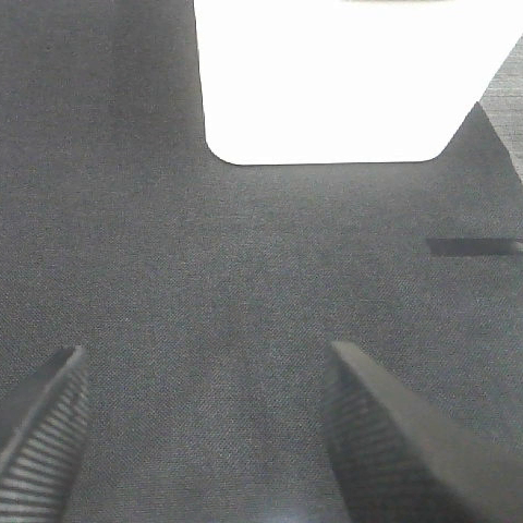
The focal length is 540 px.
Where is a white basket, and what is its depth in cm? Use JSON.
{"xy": [355, 76], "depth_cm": 38.2}
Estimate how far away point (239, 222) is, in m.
0.440
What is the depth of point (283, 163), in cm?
46.8
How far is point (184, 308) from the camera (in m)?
0.393
